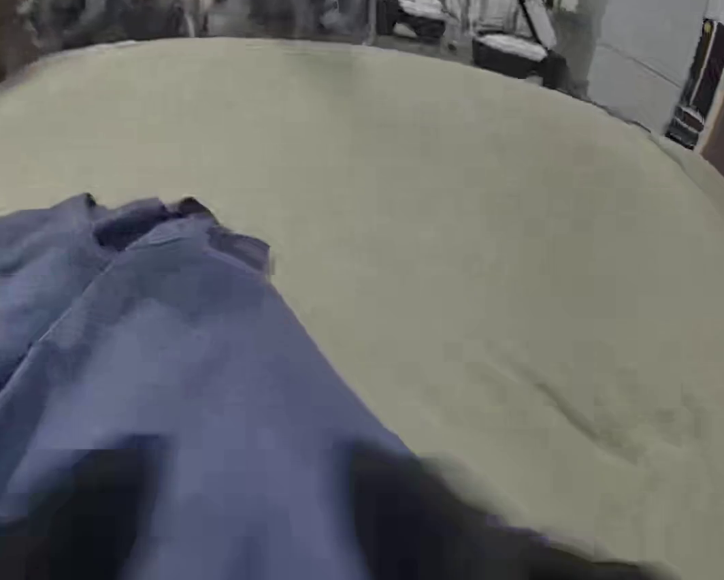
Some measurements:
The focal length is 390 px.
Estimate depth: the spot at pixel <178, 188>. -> Approx. 12.0in
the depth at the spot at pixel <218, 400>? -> Approx. 6.8in
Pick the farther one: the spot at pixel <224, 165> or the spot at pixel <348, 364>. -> The spot at pixel <224, 165>
